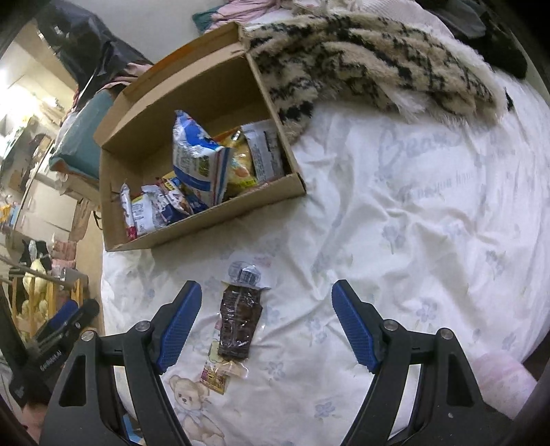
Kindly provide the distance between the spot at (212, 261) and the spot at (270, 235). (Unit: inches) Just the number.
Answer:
3
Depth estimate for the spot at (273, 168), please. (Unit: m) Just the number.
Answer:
0.25
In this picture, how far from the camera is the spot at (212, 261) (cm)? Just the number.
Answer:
27
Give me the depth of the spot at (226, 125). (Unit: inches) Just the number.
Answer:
12
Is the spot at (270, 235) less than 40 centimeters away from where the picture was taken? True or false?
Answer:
true
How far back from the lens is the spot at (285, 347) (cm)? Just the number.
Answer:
20
